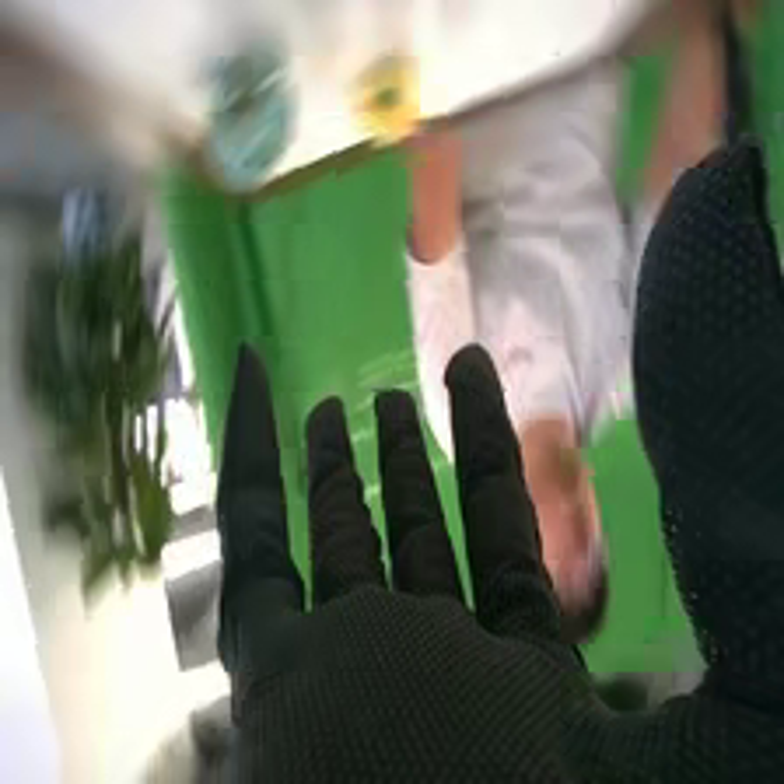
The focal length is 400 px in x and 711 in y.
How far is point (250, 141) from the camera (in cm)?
17.4
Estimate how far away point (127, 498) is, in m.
2.235
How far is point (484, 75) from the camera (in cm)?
27.7
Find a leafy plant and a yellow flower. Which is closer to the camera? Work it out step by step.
Leafy plant: at (96, 355), depth ≈ 208.4 cm
Yellow flower: at (386, 92), depth ≈ 23.5 cm
Depths: 23.5 < 208.4
Closer: yellow flower
